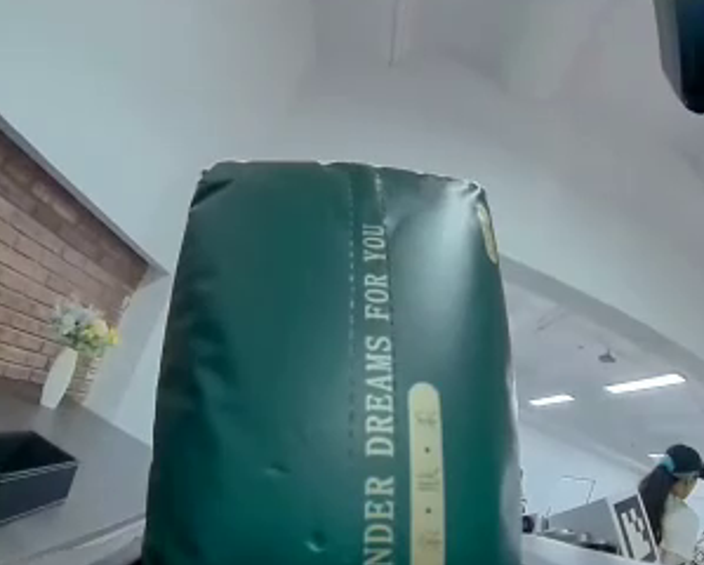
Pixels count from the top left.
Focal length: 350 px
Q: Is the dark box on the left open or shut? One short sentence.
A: The box is open at the top.
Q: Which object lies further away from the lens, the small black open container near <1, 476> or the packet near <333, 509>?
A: small black open container
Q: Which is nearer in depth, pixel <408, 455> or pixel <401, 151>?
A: pixel <408, 455>
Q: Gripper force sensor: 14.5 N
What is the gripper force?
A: It is 14.5 N.
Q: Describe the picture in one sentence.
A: A large green package with pale lettering stands close to the camera in a bright room, with a vase of flowers by a brick wall on the left and a person in a cap on the right.
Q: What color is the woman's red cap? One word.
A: Black
